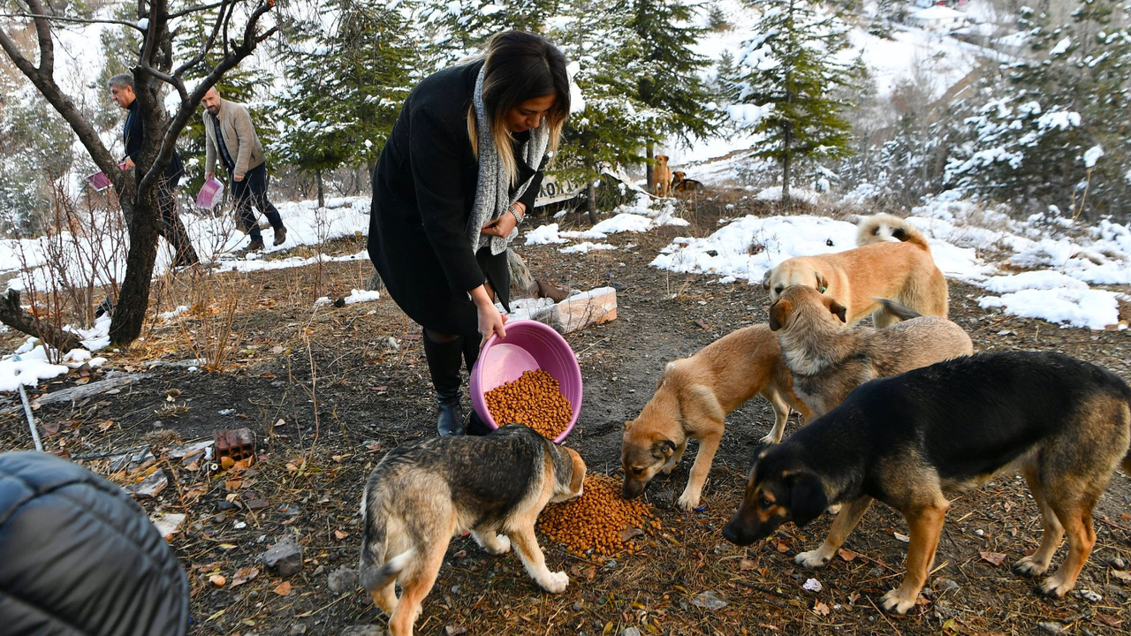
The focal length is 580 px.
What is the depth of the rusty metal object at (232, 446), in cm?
378.5
